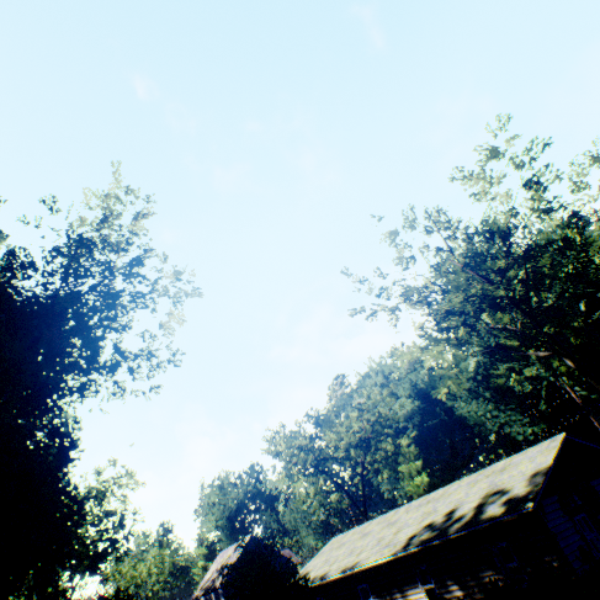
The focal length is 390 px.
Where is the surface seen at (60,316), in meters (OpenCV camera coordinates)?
(-9.55, 0.63, 15.04)

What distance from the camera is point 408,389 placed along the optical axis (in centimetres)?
7425

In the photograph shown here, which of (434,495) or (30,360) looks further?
(434,495)

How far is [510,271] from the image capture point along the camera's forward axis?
101ft

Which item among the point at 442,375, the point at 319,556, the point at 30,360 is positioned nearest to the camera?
the point at 30,360

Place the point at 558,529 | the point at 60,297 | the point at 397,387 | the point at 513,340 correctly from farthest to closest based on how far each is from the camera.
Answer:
the point at 397,387, the point at 513,340, the point at 558,529, the point at 60,297

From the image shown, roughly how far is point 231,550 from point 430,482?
33.9 meters

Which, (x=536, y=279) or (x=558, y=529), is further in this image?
(x=536, y=279)

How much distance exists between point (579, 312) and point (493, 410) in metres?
20.9

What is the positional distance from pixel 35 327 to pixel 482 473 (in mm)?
26345

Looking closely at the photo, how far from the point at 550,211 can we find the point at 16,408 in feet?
126

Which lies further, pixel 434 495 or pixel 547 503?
pixel 434 495

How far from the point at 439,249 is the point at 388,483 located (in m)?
65.3

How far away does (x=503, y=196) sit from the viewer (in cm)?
2869

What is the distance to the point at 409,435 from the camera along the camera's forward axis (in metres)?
74.0

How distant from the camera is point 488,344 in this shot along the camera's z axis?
5710 cm

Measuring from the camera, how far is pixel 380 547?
23.6m

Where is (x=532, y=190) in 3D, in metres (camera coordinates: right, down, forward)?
(16.07, -7.69, 28.54)

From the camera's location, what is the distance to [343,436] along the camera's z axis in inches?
1844

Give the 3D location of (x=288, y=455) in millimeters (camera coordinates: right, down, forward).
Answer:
(-1461, 17896, 46352)

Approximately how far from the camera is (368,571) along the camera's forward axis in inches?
954

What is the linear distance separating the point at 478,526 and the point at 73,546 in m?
34.6

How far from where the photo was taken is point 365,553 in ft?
80.1
